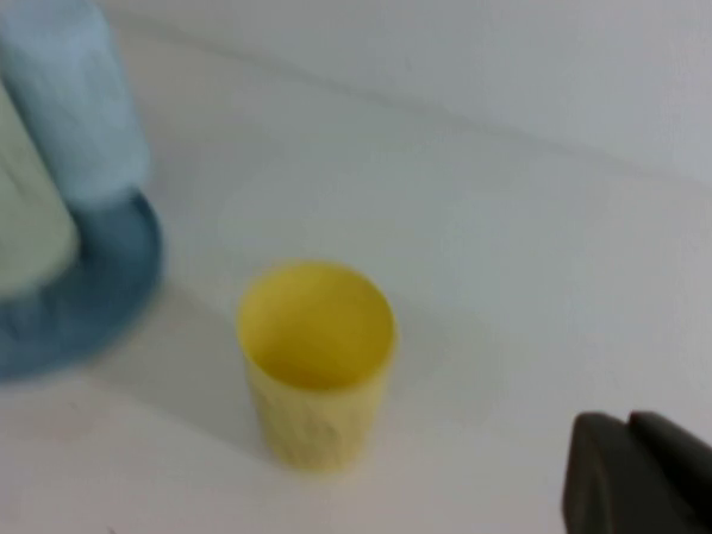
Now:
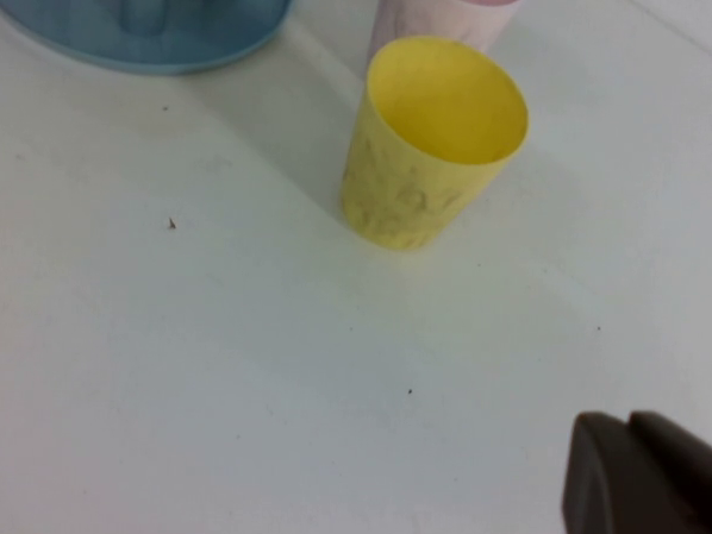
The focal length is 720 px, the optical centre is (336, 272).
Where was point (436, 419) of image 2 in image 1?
out of view
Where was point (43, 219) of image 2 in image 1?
out of view
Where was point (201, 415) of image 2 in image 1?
out of view
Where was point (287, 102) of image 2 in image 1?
[185, 353]
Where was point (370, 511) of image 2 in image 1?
out of view
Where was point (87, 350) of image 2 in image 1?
out of view
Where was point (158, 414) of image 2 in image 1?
out of view
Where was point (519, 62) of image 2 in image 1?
[394, 231]
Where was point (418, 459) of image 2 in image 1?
out of view
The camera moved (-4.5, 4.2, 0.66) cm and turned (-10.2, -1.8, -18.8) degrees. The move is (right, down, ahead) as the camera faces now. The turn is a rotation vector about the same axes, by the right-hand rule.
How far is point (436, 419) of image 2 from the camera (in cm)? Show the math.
In image 1: out of view, so can't triangulate
Depth ≈ 33.4 cm
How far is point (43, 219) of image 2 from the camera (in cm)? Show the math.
In image 1: out of view, so can't triangulate
Depth ≈ 33.5 cm
